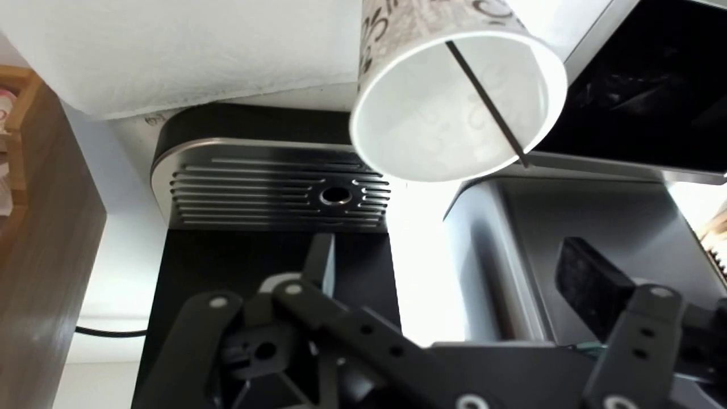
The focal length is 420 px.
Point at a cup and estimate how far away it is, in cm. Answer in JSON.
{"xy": [427, 137], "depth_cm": 21.9}
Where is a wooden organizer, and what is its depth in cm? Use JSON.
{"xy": [51, 232], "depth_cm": 28.8}
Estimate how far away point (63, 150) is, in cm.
29.6
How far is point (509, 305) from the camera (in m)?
0.351
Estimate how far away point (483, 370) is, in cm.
8.7
